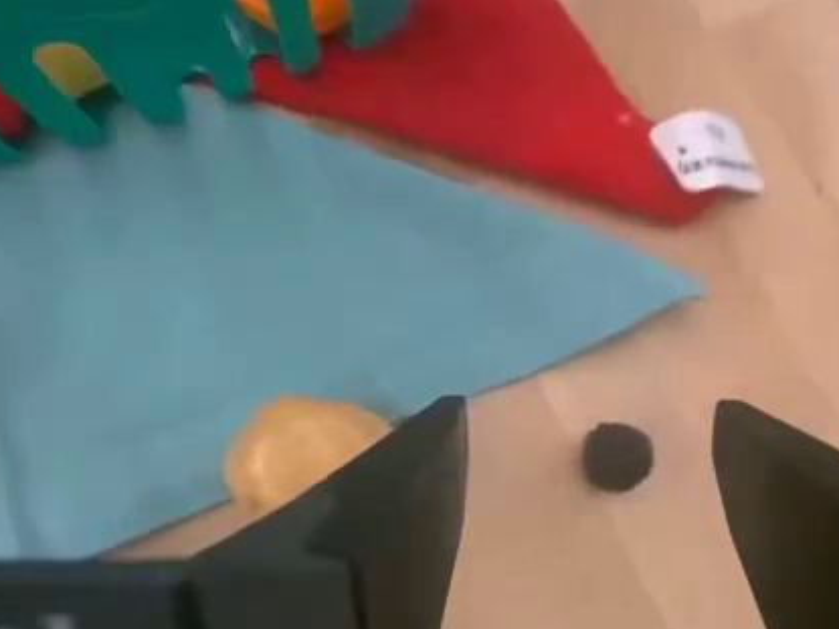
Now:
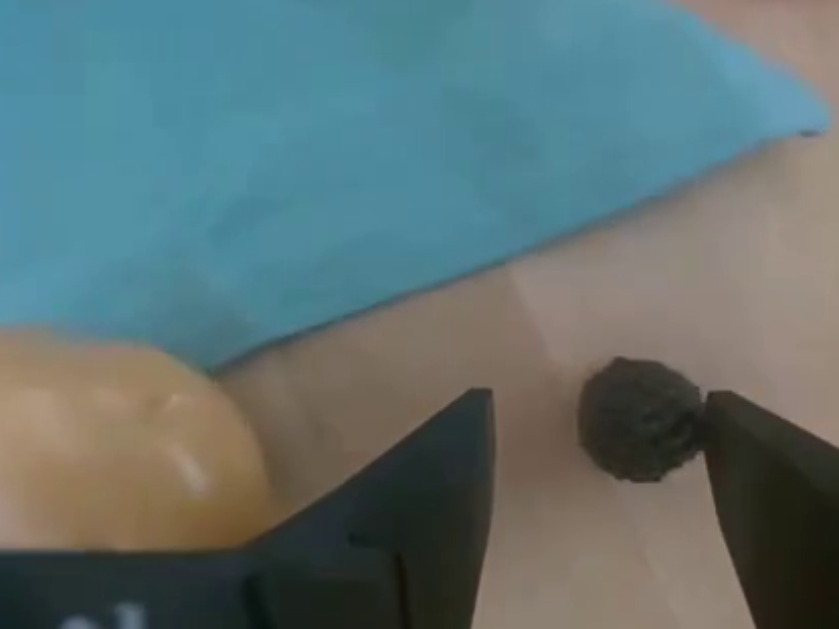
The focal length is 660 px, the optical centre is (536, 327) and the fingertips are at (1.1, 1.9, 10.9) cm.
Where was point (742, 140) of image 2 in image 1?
[661, 303]
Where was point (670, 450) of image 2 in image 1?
[635, 473]
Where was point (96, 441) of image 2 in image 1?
[346, 448]
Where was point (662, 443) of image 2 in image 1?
[630, 469]
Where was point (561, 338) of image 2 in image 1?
[568, 413]
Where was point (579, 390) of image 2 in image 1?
[580, 442]
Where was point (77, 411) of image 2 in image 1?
[333, 435]
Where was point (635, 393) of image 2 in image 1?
[613, 441]
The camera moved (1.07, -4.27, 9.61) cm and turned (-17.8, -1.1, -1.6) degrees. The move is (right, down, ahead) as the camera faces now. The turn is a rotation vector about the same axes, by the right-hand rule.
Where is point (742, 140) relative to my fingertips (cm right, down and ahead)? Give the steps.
Match in image 1: (661, 303)
Lens distortion: small
With the camera's turn undone = (661, 303) rotated by (17.8, 1.1, 1.6) degrees = (686, 92)
Shift in x = 686 - 742 = -56 px
Pixels from centre = 686 - 536 = 150 px
Depth = (focal length × move right - pixels from centre × move ahead) / shift = (660 × 1.07 - 150 × 9.61) / (-56) = (706.2 - 1441.5) / (-56) = -735.3 / (-56) = 13.1 cm
Right of the camera = (x - centre x) × depth / focal length = (742 - 536) × 13.1 / 660 = 4.1 cm
Down from the camera = (y - centre y) × depth / focal length = (140 - 327) × 13.1 / 660 = -3.7 cm
Offset = (right, down, depth) - fingertips = (4.1, -3.7, 13.1) - (1.1, 1.9, 10.9) = (3.0, -5.6, 2.2) cm
If I closed now, would that point be between the fingertips? no
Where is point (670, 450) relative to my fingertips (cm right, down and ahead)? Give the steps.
Match in image 1: (635, 473)
Lens distortion: small
With the camera's turn undone = (635, 473) rotated by (17.8, 1.1, 1.6) degrees = (645, 268)
Shift in y = 268 - 450 = -182 px
Pixels from centre = 268 - 327 = -59 px
Depth = (focal length × move down - pixels from centre × move ahead) / shift = (660 × (-4.27) - (-59) × 9.61) / (-182) = (-2818.2 - (-566.99)) / (-182) = -2251.21 / (-182) = 12.4 cm
Right of the camera = (x - centre x) × depth / focal length = (670 - 536) × 12.4 / 660 = 2.5 cm
Down from the camera = (y - centre y) × depth / focal length = (450 - 327) × 12.4 / 660 = 2.3 cm
Offset = (right, down, depth) - fingertips = (2.5, 2.3, 12.4) - (1.1, 1.9, 10.9) = (1.4, 0.4, 1.5) cm
If I closed now, would that point be between the fingertips? maybe
